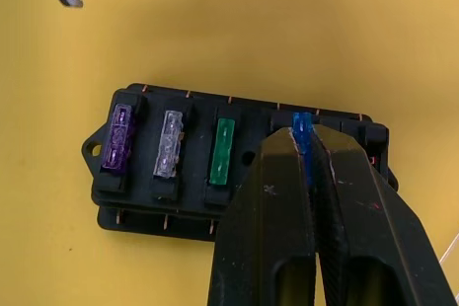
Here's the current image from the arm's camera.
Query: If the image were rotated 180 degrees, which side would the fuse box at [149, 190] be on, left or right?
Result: Right
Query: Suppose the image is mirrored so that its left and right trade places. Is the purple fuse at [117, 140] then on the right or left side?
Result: Right
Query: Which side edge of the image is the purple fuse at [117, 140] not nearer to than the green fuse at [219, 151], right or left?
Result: Right
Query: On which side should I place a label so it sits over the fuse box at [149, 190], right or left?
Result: Left
